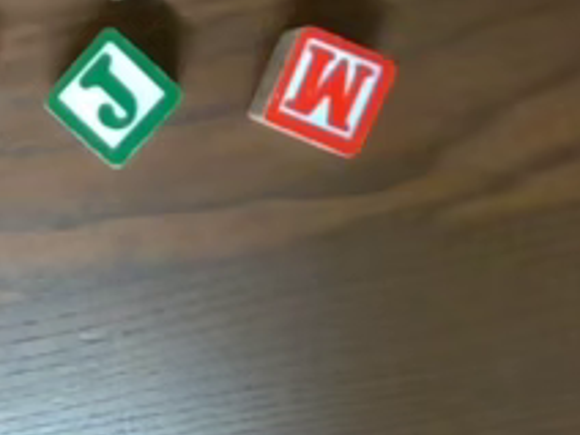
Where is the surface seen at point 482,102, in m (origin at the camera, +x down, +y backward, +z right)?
(-0.037, -0.310, 0.059)

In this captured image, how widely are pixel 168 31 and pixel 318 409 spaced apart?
13.7cm

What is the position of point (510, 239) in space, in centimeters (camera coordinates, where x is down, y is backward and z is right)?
(0.7, -31.8, 6.9)

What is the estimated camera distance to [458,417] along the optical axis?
32.5 centimetres

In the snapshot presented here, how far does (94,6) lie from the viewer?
28.0 cm

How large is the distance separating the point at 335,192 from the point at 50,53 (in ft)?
0.34

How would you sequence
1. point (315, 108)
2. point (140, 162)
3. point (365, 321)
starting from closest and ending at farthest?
point (315, 108) < point (140, 162) < point (365, 321)

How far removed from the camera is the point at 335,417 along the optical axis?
31.6 cm

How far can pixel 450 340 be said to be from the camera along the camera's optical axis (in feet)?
1.05

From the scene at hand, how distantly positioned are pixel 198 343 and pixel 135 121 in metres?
0.09

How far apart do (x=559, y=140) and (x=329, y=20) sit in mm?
85

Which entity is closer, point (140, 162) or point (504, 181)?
point (140, 162)

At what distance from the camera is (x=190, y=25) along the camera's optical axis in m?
0.29

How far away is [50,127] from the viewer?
28.3 centimetres

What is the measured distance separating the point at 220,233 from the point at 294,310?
0.04 metres

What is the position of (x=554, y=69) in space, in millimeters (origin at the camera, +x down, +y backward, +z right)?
(-47, -313, 81)

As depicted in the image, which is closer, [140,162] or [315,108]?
[315,108]

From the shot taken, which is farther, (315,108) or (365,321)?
(365,321)

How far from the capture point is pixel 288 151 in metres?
0.30

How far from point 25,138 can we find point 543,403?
197mm

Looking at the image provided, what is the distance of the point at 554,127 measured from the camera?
1.035 ft

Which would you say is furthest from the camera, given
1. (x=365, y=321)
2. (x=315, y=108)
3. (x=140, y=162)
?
(x=365, y=321)

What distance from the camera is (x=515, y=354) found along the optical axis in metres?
0.33
